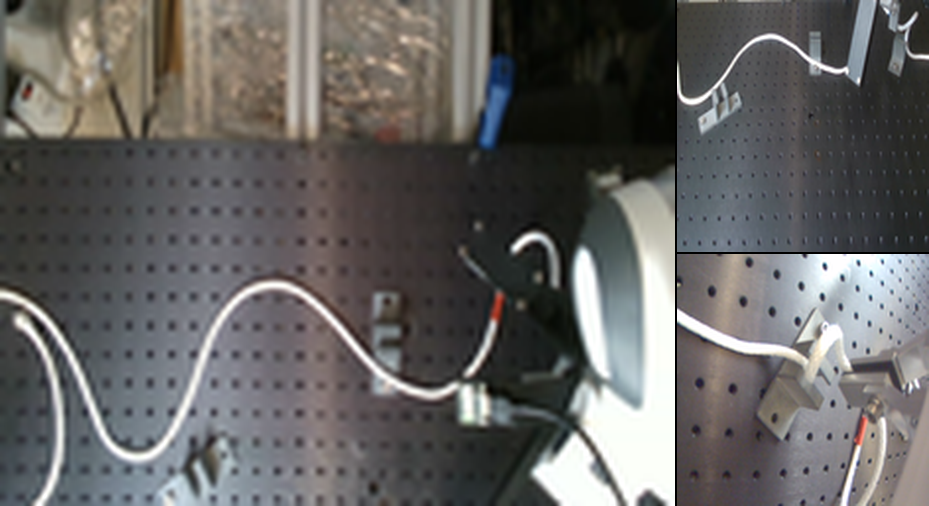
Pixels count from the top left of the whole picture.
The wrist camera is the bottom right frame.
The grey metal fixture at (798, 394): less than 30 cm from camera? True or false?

true

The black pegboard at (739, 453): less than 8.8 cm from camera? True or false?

false

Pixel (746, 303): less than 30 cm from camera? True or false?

true

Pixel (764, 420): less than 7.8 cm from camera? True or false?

false

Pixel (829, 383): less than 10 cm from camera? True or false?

false

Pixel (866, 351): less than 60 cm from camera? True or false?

true

